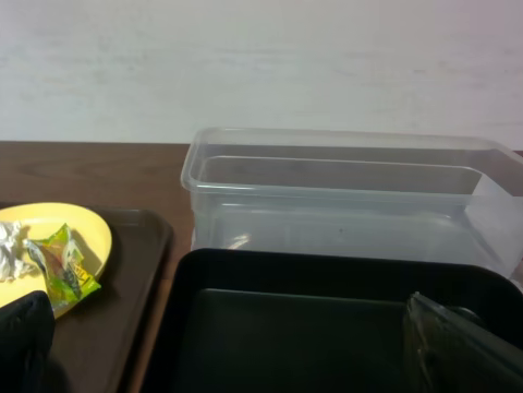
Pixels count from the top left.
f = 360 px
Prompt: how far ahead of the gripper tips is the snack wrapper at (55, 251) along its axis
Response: 21.7 centimetres along the approach axis.

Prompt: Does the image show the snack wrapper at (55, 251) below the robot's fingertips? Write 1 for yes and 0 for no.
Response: 0.

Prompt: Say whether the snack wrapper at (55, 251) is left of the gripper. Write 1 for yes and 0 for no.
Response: 1

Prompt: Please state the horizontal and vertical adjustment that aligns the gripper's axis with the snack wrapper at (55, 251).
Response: Go 16.5 centimetres left and 12.2 centimetres down.

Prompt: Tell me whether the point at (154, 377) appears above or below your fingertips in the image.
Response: In the image, the point at (154, 377) is below the fingertips.

